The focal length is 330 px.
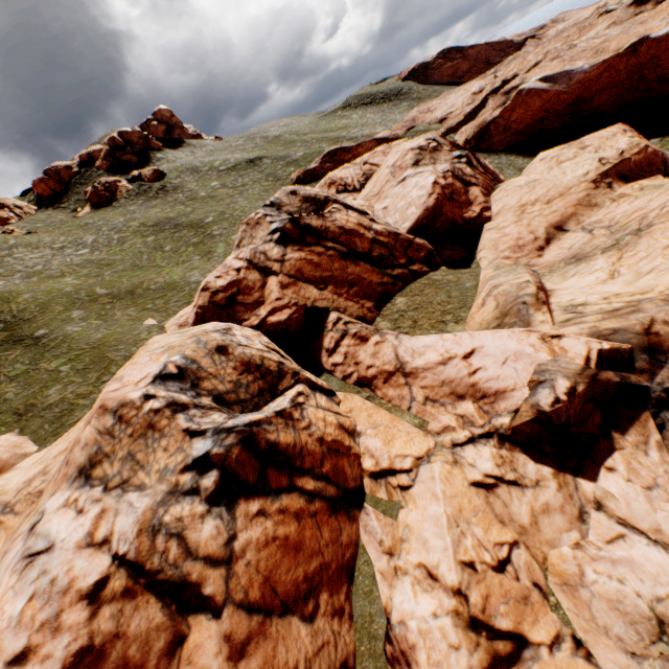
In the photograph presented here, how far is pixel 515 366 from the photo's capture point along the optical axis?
551 inches

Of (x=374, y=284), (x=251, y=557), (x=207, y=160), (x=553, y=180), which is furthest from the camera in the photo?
(x=207, y=160)

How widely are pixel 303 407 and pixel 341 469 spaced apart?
2.78 meters

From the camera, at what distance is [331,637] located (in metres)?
9.53

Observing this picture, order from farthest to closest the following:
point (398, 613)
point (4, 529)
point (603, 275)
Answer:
point (603, 275) > point (4, 529) > point (398, 613)

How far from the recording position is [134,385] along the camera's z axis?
12.2m

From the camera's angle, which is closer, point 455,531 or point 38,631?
point 38,631

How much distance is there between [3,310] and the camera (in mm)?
27844

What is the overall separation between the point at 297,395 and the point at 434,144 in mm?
27127

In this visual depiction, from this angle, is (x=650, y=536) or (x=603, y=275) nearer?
(x=650, y=536)

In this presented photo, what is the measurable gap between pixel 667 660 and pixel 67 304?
38006mm

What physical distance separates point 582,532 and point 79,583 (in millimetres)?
13950

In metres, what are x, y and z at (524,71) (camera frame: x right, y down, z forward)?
(24.89, -34.48, 43.88)

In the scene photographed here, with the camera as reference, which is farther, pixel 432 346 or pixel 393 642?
pixel 432 346

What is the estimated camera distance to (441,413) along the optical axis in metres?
15.0

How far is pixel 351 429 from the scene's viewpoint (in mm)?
14672

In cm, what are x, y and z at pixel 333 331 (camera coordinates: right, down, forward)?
(-3, -15, 1919)

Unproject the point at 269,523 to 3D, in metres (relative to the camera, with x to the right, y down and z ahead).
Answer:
(-1.94, 5.61, 9.94)

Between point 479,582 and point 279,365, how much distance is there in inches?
400

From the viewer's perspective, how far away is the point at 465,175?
90.3 feet

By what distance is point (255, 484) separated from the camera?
1038 centimetres

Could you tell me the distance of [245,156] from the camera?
5897 centimetres

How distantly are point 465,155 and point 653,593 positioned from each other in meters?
29.8
